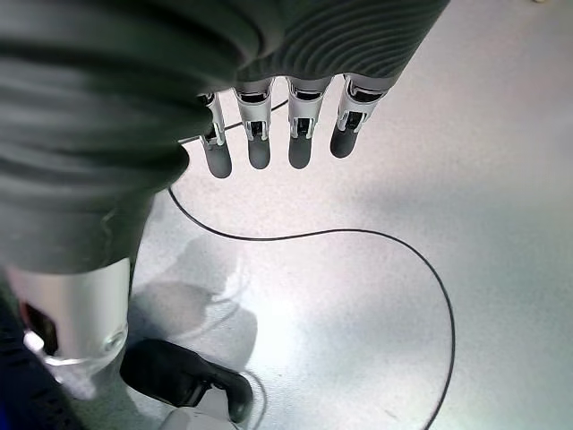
**Question:** How far away from the viewer does the point at x=358, y=68 sit?
**Answer:** ~81 mm

**Question:** From the camera, how far is the point at x=447, y=305?
**Answer:** ~526 mm

**Question:** Which is the more faraway one, the point at x=96, y=54 or the point at x=180, y=268?
**Answer:** the point at x=180, y=268

**Question:** How far is the point at x=329, y=25 to the point at x=447, y=305?
**Answer:** ~593 mm

**Question:** How much more distant from the viewpoint is the point at x=560, y=301 than the point at x=329, y=25?
**Answer:** ~517 mm

